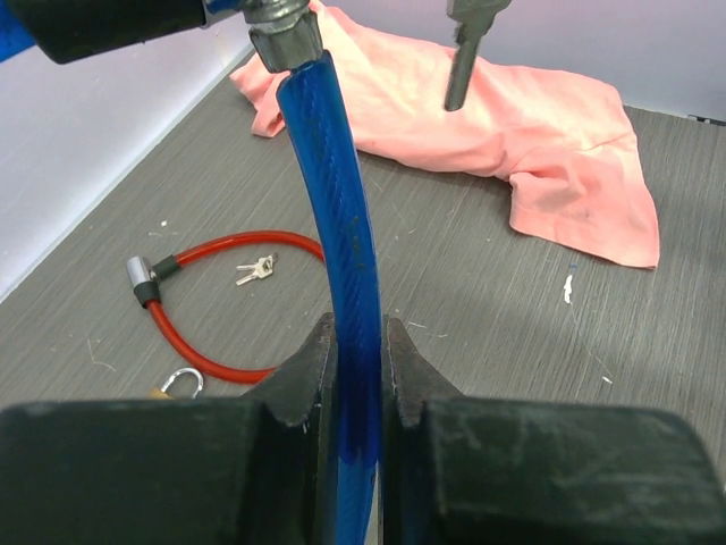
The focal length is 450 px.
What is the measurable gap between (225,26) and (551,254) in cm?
59.0

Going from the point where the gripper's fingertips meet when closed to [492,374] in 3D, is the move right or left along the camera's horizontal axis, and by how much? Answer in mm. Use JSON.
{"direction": "right", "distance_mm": 118}

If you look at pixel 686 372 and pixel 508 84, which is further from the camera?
pixel 508 84

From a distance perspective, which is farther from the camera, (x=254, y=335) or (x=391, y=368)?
(x=254, y=335)

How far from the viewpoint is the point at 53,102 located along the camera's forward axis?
50.5cm

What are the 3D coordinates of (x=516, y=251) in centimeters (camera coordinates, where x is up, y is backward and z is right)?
(2.4, -45.7, 15.8)

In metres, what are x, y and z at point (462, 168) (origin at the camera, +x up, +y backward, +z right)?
(0.118, -0.496, 0.110)

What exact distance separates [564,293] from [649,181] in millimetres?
178

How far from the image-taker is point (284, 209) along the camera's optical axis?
1.715ft

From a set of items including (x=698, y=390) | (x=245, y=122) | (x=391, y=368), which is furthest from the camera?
(x=245, y=122)

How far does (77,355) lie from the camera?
0.456 meters

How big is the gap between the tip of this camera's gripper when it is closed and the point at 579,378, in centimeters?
31.2

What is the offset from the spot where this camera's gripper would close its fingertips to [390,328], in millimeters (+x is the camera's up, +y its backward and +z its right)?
(1, 21, 10)

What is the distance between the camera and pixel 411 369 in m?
0.096

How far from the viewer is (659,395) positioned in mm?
370

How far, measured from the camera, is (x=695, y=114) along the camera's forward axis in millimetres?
573

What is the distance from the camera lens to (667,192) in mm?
472

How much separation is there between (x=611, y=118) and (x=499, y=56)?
7.89 inches

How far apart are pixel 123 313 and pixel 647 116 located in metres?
0.646

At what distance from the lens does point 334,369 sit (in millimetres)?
98

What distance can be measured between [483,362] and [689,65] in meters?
0.460

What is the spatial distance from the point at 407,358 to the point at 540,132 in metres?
0.453

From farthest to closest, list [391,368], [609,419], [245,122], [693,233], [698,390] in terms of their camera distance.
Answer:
[245,122] > [693,233] > [698,390] > [391,368] > [609,419]

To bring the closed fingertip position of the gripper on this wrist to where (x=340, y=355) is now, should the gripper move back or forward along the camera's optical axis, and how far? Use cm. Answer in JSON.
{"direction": "back", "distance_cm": 3.8}

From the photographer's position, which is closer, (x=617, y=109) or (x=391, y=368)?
(x=391, y=368)

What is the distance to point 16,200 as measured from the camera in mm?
506

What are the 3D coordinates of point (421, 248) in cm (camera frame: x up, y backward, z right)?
(2.8, -47.3, 6.2)
